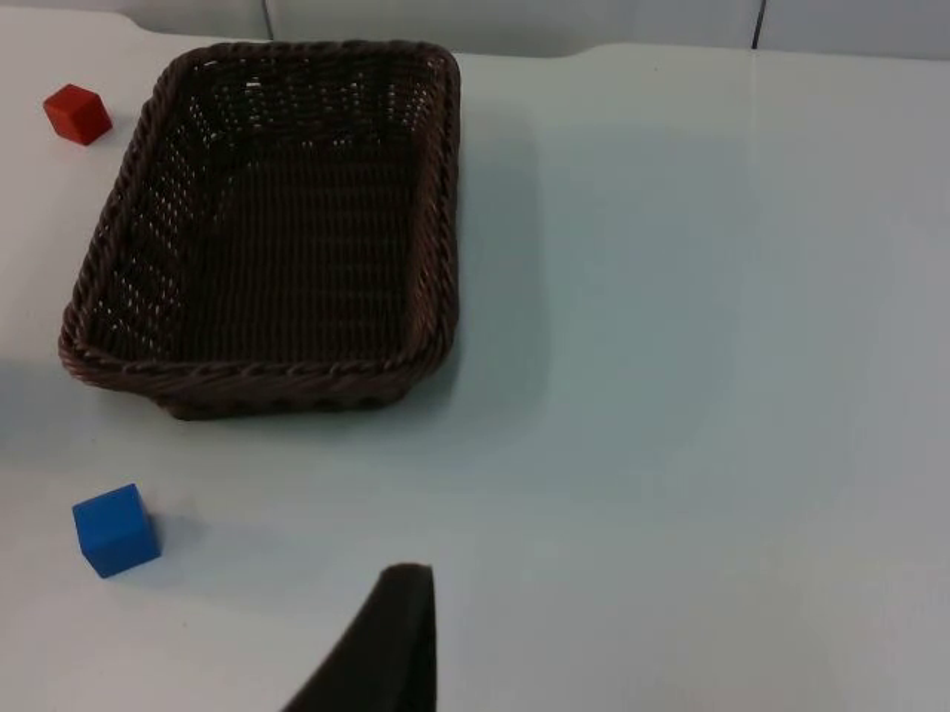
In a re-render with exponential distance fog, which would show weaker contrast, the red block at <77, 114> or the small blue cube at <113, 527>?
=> The red block.
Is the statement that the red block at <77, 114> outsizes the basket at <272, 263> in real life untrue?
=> Yes.
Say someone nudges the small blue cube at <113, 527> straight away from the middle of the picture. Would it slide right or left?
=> Left.
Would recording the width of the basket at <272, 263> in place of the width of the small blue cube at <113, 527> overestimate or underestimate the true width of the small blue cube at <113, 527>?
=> Overestimate.
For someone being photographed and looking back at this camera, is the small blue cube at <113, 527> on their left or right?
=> Right.
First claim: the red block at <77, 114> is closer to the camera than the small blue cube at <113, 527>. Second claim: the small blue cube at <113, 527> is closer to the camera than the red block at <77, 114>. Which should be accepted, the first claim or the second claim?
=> The second claim.
